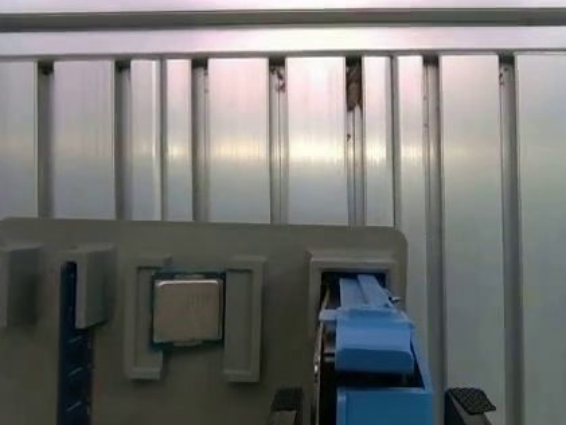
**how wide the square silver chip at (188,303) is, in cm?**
3.3 centimeters.

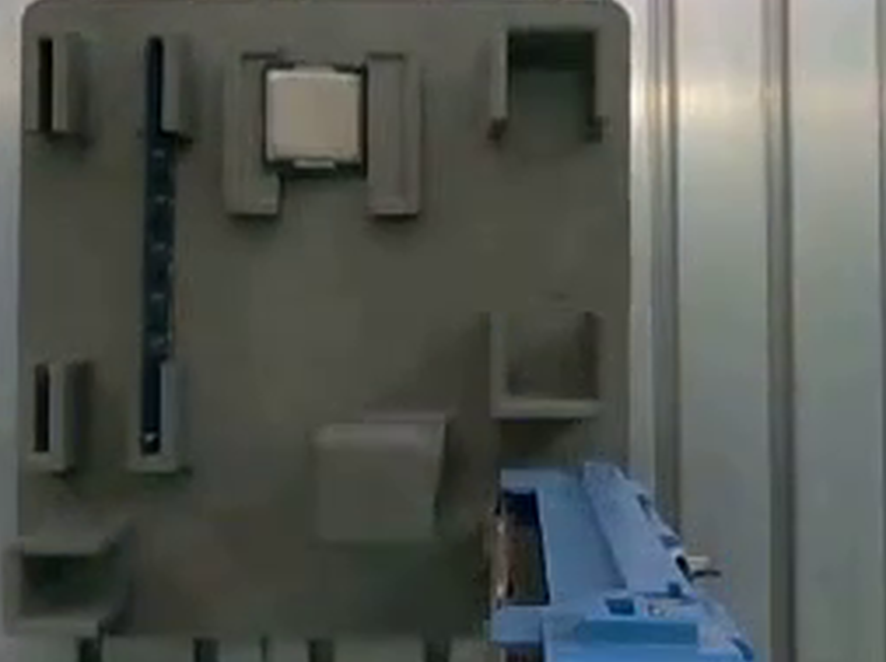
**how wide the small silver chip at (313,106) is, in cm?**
3.1 centimeters.

